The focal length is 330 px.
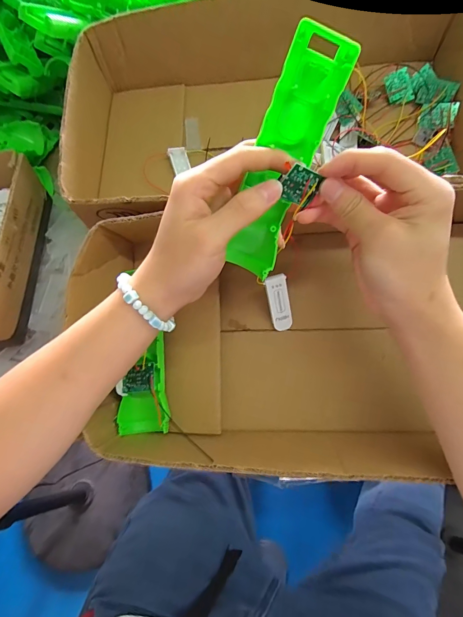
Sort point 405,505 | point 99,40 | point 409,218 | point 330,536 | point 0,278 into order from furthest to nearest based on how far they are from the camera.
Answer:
point 330,536 > point 405,505 > point 99,40 > point 0,278 > point 409,218

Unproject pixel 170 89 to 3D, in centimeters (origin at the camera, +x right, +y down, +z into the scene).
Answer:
(-7.8, -27.7, 42.1)

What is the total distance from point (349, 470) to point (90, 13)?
1.836ft

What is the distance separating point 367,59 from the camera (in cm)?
41.3

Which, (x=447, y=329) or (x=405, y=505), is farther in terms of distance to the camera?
(x=405, y=505)

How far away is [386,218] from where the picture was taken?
8.41 inches

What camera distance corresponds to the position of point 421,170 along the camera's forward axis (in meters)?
0.204

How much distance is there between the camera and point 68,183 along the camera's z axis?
32.9 centimetres

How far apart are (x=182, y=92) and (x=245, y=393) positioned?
1.229 ft

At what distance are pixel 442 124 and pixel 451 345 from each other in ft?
0.907

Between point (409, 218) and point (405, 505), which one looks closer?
point (409, 218)

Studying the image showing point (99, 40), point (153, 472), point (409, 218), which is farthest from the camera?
point (153, 472)

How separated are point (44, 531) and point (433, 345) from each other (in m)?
1.136

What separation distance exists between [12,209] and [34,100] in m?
0.242

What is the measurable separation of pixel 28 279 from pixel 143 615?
411mm

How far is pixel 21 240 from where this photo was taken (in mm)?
352

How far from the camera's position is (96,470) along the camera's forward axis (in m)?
0.972

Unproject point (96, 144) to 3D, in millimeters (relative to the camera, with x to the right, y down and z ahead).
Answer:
(-158, -192, 388)

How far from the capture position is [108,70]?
40.8 cm

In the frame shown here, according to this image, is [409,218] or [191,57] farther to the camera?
[191,57]

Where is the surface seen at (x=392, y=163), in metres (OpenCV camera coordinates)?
(0.101, -0.090, 0.207)

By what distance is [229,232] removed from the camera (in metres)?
0.214

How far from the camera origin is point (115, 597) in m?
0.416
